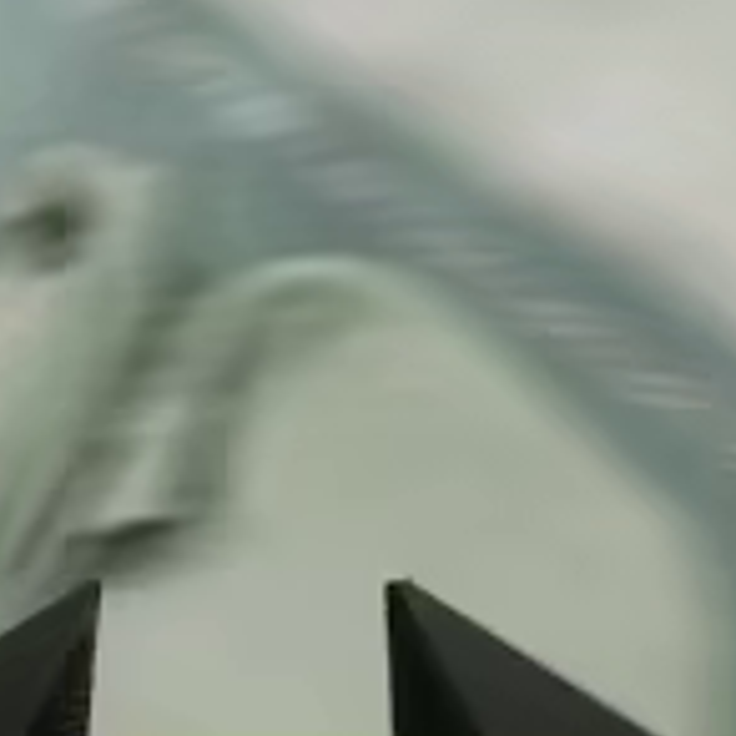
Question: Please tell me the depth of the point at 410,441 as seen from the camera.
[1] 13.0 in [2] 28.1 in [3] 6.0 in
Answer: 1

Question: What distance is the point at 219,642 from the camera at?
[1] 117.7 in [2] 57.8 in [3] 14.0 in [4] 28.4 in
Answer: 3

Question: Say whether the point at 234,597 is located less than 6 in from the camera that shot this.
[1] Yes [2] No
Answer: 2

Question: Estimate how far the point at 456,491 lies from the point at 234,597 in the physical scene.
[1] 1.8 in [2] 3.1 in
Answer: 2

Question: Along the viewing direction, how far away is the point at 456,400?
[1] 3.2 in [2] 25.6 in [3] 12.8 in [4] 6.4 in
Answer: 3

